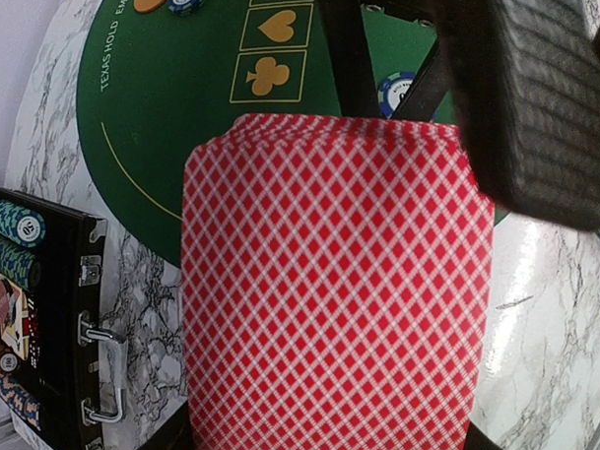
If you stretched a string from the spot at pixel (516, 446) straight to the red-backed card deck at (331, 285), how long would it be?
25.4 cm.
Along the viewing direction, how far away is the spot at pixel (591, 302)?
16.8 cm.
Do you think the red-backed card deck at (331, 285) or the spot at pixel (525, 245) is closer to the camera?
The red-backed card deck at (331, 285).
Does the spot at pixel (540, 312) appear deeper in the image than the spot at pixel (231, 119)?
No.
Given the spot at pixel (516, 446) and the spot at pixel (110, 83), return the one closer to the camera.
The spot at pixel (516, 446).
